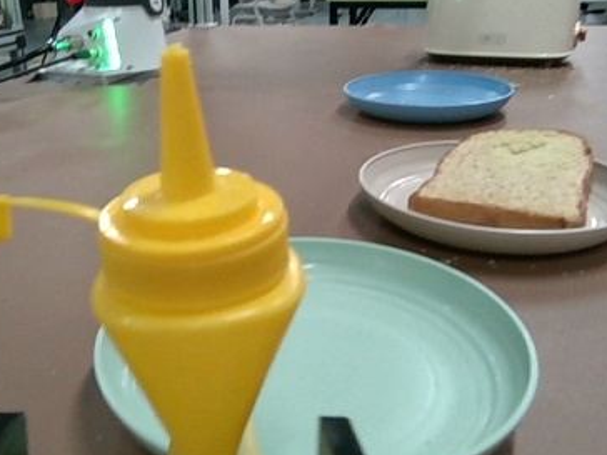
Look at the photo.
I'm trying to figure out if the yellow squeeze bottle near <199, 304> or the spot at <567, 220> is closer to the camera. Which? Answer in a sentence.
In the depth comparison of the yellow squeeze bottle near <199, 304> and the spot at <567, 220>, the closer one is the yellow squeeze bottle near <199, 304>.

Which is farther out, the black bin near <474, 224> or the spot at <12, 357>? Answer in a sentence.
I don't see the black bin anywhere in the frame.

